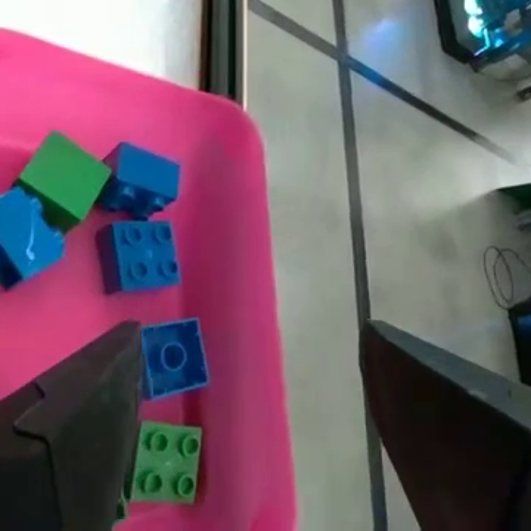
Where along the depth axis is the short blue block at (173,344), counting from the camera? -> Approx. 21.7 centimetres.
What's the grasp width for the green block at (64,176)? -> Approx. 2.9 centimetres.
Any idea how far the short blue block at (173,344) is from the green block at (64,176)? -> Approx. 8.7 centimetres.
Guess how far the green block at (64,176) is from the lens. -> Approx. 19.7 centimetres.
